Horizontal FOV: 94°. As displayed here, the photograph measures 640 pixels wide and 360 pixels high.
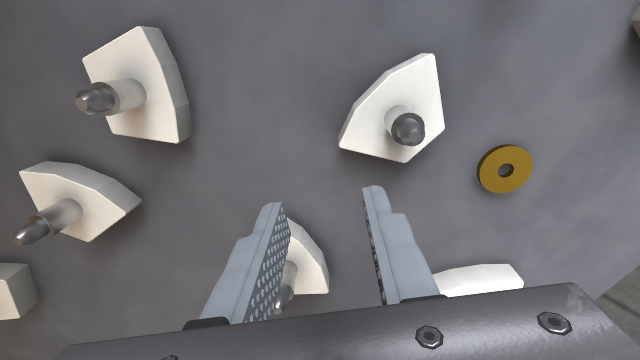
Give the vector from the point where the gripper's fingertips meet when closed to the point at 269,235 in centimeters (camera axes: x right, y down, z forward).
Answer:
(-2.3, 0.7, -3.0)

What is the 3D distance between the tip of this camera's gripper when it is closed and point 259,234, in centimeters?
4.0

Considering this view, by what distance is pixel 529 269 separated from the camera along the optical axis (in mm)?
254

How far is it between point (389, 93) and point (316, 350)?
0.513 ft

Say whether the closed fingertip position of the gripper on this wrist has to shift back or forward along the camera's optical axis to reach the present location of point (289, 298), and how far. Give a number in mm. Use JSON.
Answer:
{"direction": "forward", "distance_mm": 63}

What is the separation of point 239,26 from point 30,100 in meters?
0.162

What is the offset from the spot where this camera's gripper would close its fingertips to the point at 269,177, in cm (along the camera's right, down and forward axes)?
(-4.1, -1.8, 7.8)

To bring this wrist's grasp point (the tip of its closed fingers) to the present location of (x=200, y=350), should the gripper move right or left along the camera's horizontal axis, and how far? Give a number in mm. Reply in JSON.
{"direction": "left", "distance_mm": 27}

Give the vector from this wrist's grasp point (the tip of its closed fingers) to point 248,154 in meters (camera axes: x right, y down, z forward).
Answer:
(-0.055, -0.035, 0.072)

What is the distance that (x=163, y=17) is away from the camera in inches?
7.48

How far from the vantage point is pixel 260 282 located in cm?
10.0

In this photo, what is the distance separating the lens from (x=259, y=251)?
0.113 m

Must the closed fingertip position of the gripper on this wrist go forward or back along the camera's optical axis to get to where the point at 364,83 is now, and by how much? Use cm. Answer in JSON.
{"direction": "forward", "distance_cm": 4.9}

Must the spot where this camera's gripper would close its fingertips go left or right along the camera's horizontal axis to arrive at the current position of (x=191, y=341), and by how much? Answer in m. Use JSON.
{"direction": "left", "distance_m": 0.029}

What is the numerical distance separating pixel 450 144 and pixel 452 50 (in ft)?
0.203

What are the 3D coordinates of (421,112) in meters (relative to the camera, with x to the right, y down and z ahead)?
(0.062, -0.041, 0.185)

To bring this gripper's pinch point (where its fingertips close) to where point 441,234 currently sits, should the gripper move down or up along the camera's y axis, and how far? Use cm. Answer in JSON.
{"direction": "down", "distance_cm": 2.8}

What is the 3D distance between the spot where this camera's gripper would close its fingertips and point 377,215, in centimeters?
3.9

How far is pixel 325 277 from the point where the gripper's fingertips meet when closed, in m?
0.110

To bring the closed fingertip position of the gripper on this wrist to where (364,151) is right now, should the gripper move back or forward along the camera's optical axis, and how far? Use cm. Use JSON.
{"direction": "forward", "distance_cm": 4.4}
